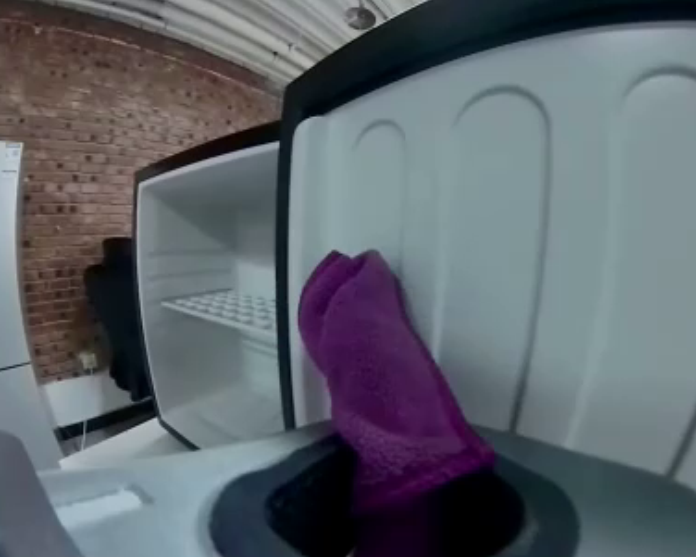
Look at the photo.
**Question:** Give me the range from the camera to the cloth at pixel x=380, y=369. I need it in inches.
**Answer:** 3.7 inches

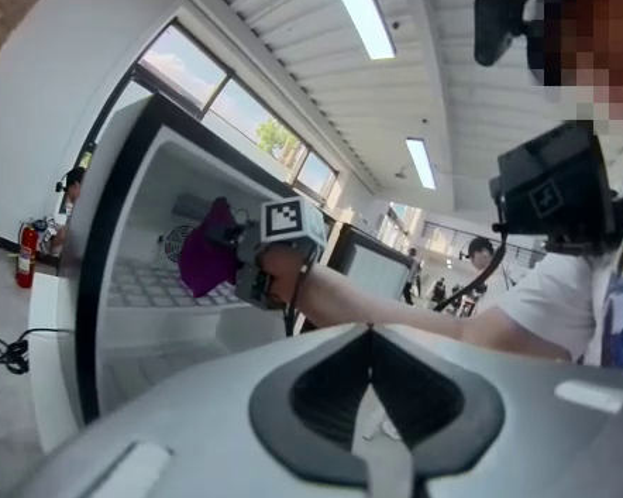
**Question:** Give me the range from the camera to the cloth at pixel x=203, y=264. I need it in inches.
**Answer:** 13.2 inches

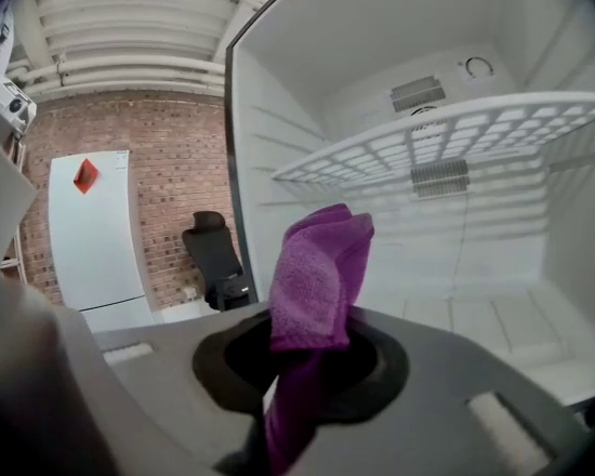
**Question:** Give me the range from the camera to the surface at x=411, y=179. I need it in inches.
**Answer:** 8.4 inches

